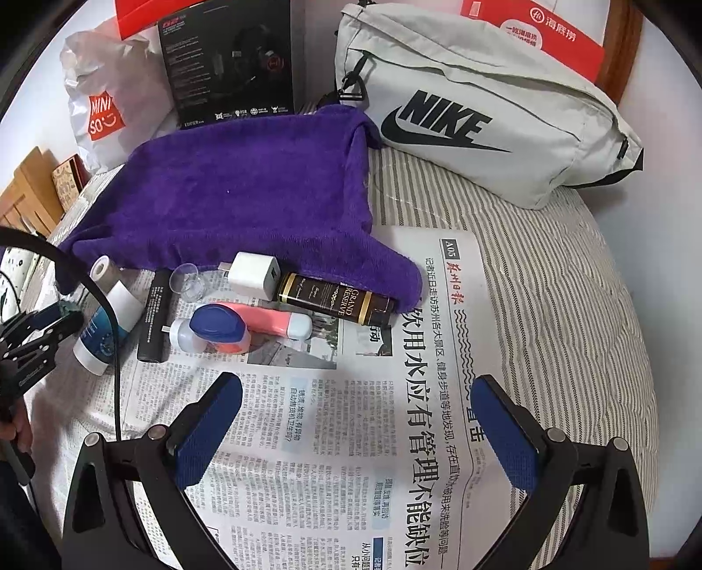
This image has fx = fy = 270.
Q1. As seen in the photo, which lies farther from the camera: pixel (352, 146) or the pink tube seen at (268, 327)?
A1. pixel (352, 146)

Q2. Could you figure out which of the purple towel seen at (246, 197) and the blue-capped jar seen at (217, 329) is farther away?
A2. purple towel

Q3. the newspaper seen at (351, 461) further from lens than pixel (543, 397)
(Y/N)
A3. N

Q4. distance camera the black tube seen at (156, 316)
Give it in cm. Digits only.
A4. 16.3

Q5. What is the distance between the camera and the grey Nike bag seen at (483, 110)? Give it in cm. Digits only.
A5. 19.4

